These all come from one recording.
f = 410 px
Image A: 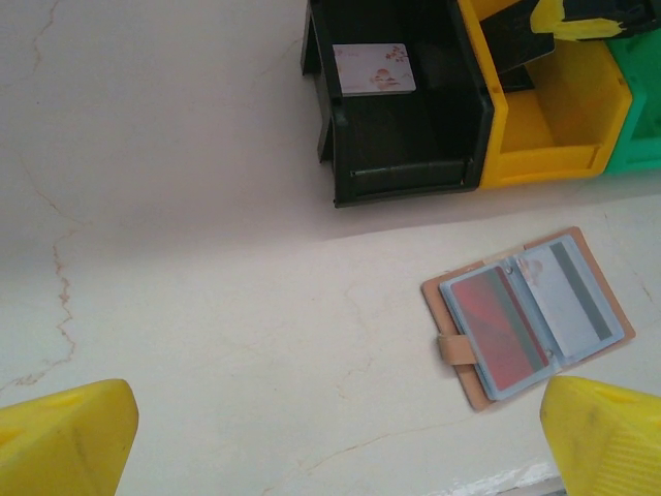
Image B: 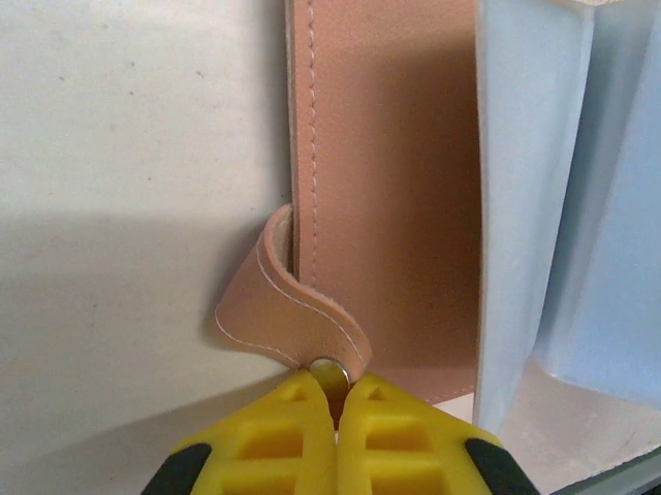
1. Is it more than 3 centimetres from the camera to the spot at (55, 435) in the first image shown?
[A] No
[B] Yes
[B]
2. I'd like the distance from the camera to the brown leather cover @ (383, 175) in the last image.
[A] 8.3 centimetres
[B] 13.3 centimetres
[A]
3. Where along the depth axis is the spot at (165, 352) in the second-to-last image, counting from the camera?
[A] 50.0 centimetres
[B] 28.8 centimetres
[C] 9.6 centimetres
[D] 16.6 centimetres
[B]
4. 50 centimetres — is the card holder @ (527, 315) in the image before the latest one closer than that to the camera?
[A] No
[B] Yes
[B]
